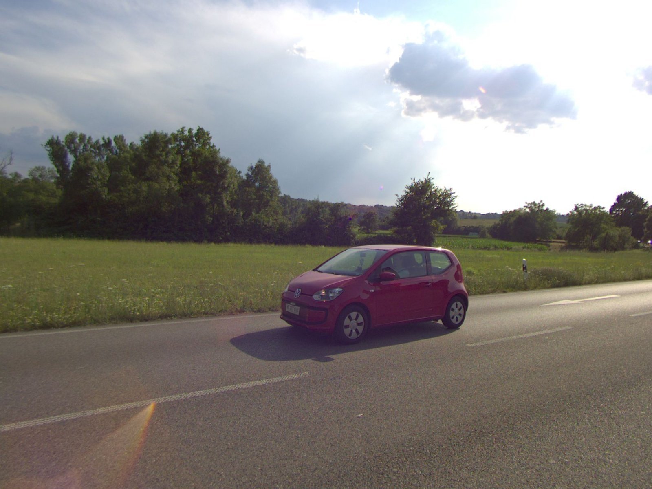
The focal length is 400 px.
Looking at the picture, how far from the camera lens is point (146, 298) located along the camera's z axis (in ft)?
26.0

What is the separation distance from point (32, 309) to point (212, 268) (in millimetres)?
6984

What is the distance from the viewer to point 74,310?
23.2 ft

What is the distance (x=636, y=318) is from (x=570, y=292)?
419 centimetres

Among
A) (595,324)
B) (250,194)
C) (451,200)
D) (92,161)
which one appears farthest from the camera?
(451,200)

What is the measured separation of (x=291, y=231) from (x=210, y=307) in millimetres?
37127

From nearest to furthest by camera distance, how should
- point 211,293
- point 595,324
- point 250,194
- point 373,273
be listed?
1. point 373,273
2. point 595,324
3. point 211,293
4. point 250,194

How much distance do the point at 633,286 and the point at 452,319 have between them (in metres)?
11.5

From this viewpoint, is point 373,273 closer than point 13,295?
Yes

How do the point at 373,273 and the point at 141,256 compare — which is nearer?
the point at 373,273

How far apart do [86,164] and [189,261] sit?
28769mm

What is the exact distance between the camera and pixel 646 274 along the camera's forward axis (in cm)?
2100

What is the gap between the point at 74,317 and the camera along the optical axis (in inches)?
272

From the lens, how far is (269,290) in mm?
10160

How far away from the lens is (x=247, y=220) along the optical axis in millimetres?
43647

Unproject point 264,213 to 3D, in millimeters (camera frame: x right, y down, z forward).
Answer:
(-6878, -3301, 44796)

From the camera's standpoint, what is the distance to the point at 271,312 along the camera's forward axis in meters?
8.06

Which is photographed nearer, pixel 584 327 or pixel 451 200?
pixel 584 327

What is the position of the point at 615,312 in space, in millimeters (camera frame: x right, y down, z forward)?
(6548, 1485, 9227)

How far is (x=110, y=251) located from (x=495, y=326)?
52.1 feet

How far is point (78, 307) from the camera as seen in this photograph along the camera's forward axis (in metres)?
7.15

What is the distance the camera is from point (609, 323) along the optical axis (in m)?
7.96

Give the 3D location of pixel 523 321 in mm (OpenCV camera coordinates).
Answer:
(3847, 1450, 7920)
